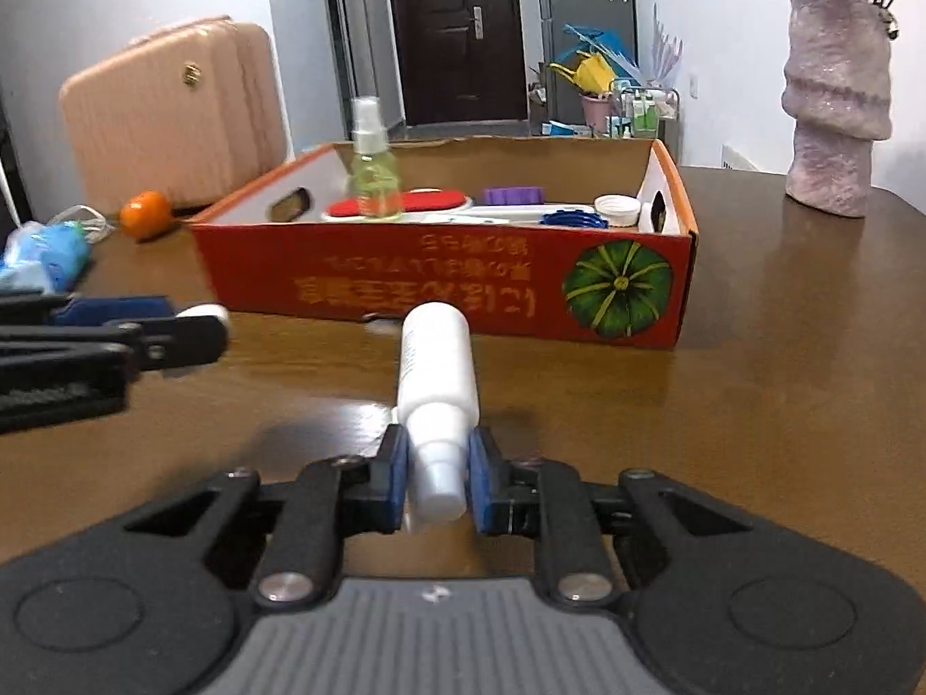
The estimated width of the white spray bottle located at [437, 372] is 1.1 in.
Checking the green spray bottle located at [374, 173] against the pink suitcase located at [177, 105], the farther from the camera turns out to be the pink suitcase.
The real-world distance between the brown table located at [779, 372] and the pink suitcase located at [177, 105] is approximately 25.4 in.
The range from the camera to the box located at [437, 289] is 11.6 in.
